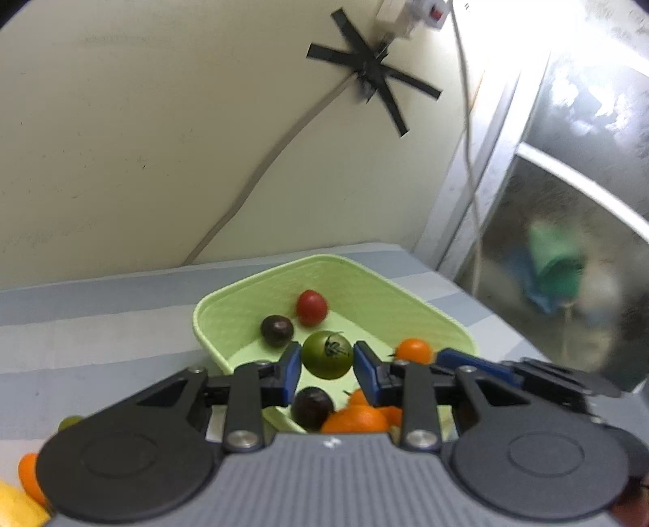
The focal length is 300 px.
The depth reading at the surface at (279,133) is 281 millimetres.
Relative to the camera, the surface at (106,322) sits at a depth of 204 millimetres.
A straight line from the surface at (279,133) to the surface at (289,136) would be 13 millimetres long.
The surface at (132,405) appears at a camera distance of 63 millimetres.
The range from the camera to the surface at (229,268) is 324 millimetres.
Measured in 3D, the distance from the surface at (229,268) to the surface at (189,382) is 253 millimetres.
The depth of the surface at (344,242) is 441 millimetres.
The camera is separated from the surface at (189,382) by 85 millimetres.
